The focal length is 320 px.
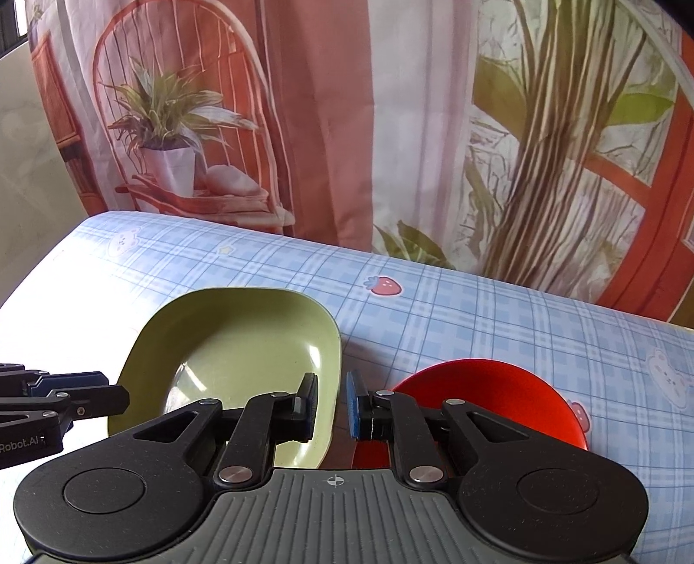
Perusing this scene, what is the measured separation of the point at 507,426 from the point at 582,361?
195 mm

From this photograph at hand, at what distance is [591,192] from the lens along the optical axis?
21.2cm

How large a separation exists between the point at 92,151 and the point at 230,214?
424 millimetres

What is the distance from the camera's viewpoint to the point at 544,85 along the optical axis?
175mm

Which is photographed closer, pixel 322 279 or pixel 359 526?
pixel 359 526

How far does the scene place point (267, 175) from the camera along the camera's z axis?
15.33 inches

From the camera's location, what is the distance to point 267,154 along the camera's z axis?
0.36 metres

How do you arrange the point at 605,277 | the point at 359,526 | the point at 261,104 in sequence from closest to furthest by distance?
the point at 359,526 → the point at 605,277 → the point at 261,104

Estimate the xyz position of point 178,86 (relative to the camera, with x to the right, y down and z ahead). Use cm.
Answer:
(-19.9, -28.2, 31.8)

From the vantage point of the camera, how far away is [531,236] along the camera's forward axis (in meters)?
0.28

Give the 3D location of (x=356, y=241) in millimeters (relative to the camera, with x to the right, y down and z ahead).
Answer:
(32, -78, 408)

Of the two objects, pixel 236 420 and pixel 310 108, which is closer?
pixel 236 420

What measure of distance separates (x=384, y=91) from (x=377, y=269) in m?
0.17

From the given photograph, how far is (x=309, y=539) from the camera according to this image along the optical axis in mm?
40

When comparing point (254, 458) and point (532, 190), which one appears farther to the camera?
point (532, 190)

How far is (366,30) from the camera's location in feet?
0.68

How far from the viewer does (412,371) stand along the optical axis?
0.683ft

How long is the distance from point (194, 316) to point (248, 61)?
0.28m

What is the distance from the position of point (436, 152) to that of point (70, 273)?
45.3 cm

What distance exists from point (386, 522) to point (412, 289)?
23.0cm

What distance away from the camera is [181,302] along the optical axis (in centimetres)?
19.9

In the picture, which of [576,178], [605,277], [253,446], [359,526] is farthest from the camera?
[605,277]

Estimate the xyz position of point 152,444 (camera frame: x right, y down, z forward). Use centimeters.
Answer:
(-4.1, 3.2, 6.1)
